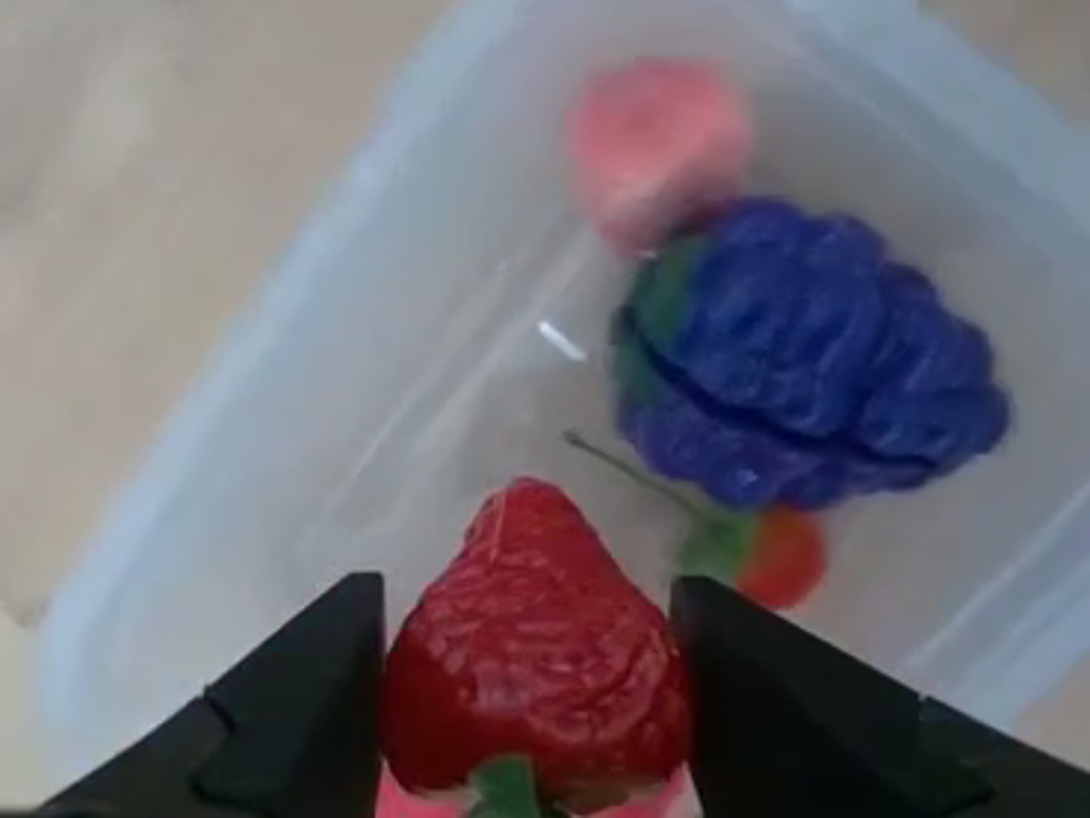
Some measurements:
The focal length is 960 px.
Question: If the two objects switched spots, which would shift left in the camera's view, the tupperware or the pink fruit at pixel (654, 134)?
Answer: The pink fruit

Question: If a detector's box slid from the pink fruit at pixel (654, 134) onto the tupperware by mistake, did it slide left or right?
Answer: Left

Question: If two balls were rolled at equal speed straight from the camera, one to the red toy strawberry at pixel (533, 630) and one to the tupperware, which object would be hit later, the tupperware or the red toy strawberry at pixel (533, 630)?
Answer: The tupperware

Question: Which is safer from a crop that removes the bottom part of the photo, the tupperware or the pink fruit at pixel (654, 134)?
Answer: The pink fruit

